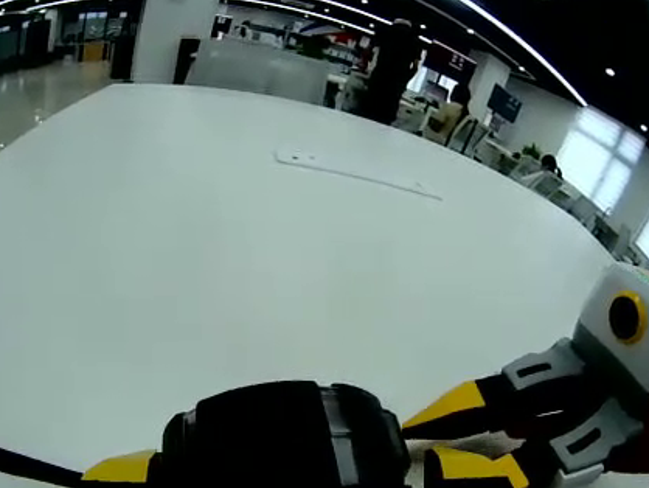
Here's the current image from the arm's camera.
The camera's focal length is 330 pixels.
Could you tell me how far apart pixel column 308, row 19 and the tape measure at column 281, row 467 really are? roughly 6.785 meters
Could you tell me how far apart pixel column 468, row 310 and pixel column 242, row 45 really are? roughly 1.054 meters
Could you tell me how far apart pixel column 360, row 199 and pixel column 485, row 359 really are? roughly 0.257 meters
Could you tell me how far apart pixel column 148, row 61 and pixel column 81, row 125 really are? roughly 5.001 meters
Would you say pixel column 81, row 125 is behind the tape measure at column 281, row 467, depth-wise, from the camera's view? yes
